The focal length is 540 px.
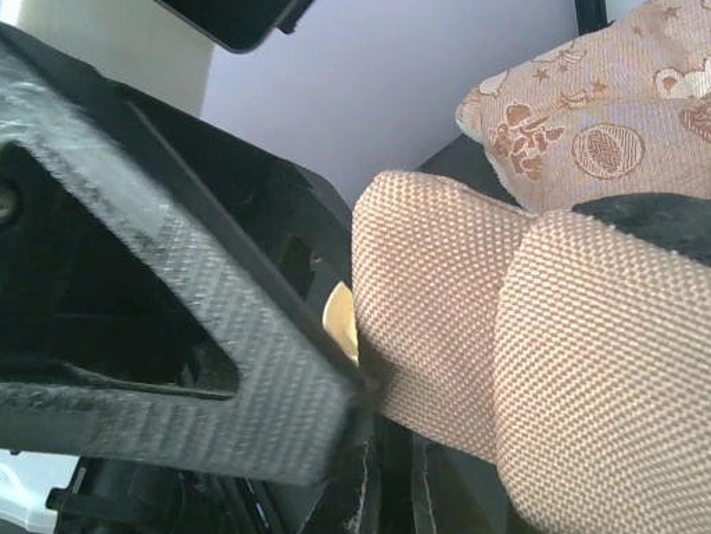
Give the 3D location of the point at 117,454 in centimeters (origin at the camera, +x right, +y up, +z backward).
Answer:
(-3.4, -2.7, -7.7)

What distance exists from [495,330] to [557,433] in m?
0.014

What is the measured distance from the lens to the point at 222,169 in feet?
0.438

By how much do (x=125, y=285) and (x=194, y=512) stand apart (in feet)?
1.149

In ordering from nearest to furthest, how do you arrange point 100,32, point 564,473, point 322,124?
point 564,473 → point 100,32 → point 322,124

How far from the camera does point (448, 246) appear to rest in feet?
0.215

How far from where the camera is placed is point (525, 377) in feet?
0.206

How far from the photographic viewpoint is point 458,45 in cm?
71.5

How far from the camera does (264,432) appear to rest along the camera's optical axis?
0.232 ft

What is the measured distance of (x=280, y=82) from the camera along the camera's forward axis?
63.0 cm

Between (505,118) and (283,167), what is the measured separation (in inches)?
17.69

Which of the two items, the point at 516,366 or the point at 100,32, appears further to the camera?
the point at 100,32

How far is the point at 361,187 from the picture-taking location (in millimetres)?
746

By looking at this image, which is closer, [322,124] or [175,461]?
[175,461]

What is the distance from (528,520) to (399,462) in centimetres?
2.1

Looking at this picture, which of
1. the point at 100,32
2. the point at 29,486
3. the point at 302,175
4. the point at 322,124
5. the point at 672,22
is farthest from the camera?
the point at 322,124

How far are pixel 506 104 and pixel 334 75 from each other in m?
0.219

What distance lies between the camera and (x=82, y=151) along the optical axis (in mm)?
78

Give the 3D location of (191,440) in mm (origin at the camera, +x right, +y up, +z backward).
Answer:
(-22, -24, -74)

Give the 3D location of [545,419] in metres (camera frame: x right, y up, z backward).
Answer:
(0.022, -0.018, -0.062)

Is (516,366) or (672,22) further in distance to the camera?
(672,22)

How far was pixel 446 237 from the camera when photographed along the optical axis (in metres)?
0.065

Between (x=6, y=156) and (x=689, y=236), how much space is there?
0.305 feet
